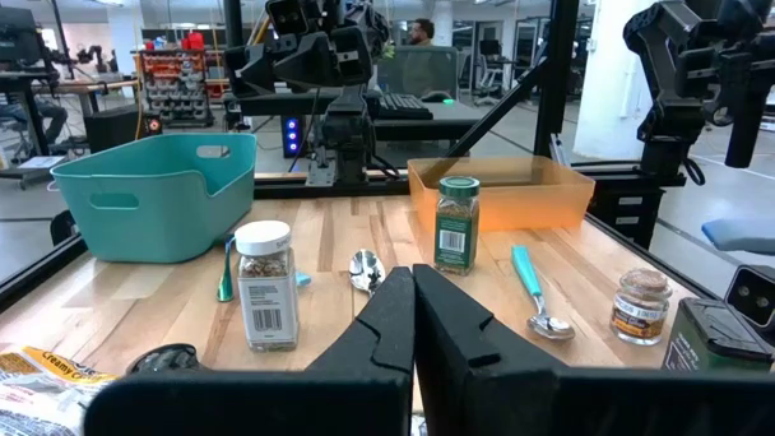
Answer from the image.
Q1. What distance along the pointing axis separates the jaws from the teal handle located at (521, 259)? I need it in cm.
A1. 33.9

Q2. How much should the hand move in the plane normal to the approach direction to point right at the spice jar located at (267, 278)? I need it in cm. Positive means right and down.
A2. -9.5, 11.1

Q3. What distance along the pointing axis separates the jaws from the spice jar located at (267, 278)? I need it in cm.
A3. 19.9

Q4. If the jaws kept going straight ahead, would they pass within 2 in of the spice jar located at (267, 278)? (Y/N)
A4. N

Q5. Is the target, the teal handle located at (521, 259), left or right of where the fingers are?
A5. right

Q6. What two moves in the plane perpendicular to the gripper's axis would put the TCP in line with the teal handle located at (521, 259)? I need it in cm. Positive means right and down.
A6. 16.6, 16.3

